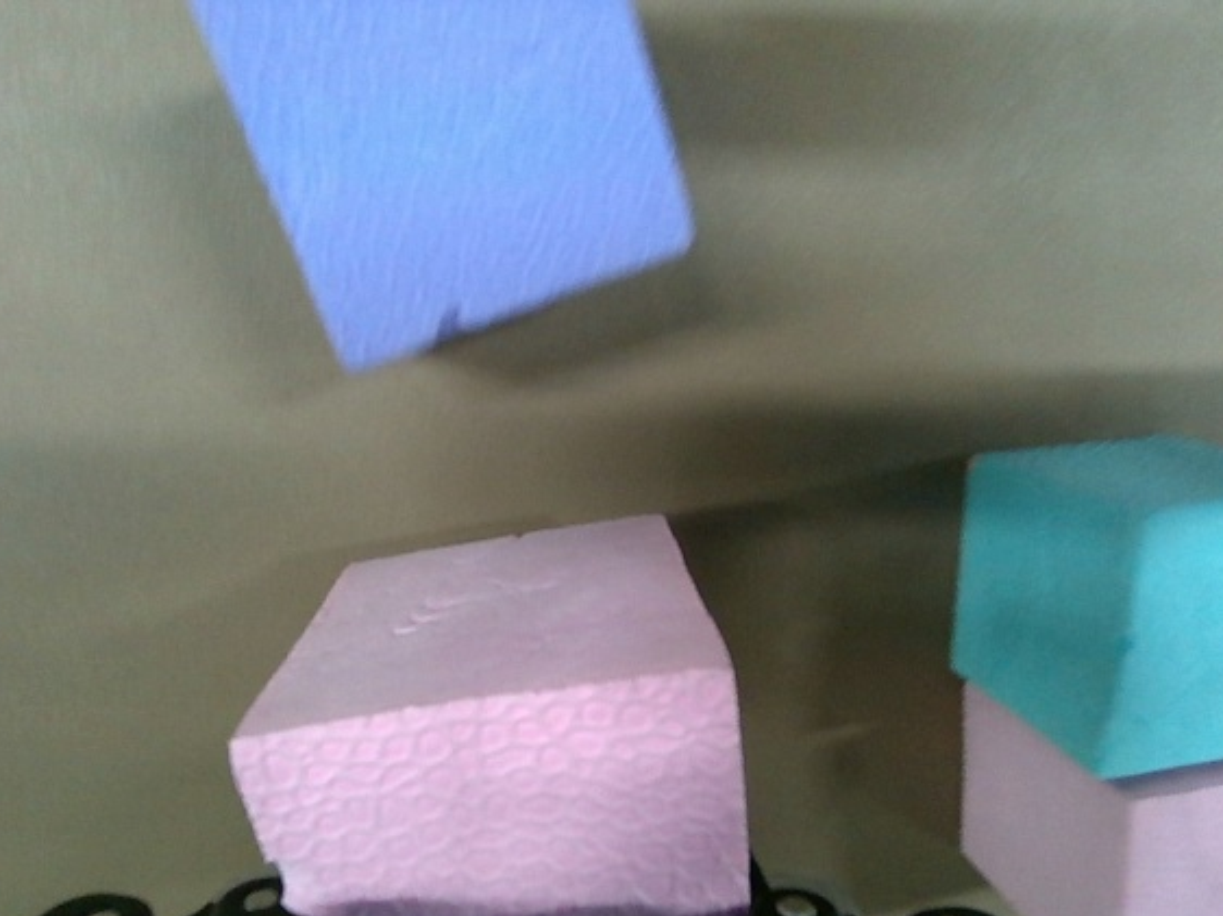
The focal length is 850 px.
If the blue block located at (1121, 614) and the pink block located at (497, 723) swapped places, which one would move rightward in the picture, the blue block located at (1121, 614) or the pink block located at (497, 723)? The pink block.
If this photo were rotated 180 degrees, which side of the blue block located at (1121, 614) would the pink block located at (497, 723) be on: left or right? Right.
